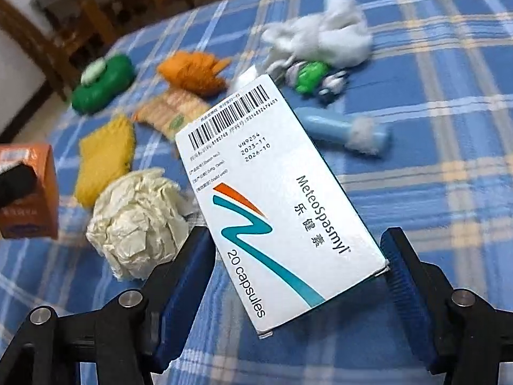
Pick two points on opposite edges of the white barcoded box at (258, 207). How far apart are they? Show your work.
Physical size ≈ 4.7 cm
Opposite edges: (211, 233), (328, 170)
Size in pixels = √((328 - 211)² + (233 - 170)²) = 133 px
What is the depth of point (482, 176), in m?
0.154
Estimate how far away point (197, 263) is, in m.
0.095
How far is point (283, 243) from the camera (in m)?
0.103
